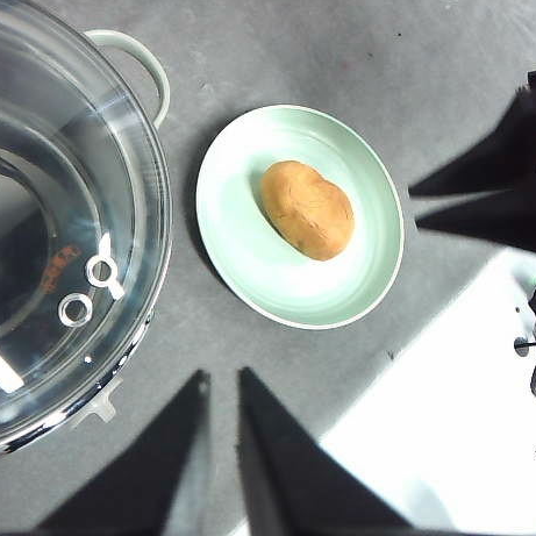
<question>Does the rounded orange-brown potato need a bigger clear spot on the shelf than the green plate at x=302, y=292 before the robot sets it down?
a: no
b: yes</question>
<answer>a: no</answer>
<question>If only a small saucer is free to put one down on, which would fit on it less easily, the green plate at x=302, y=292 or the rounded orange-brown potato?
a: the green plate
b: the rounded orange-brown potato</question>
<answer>a: the green plate</answer>
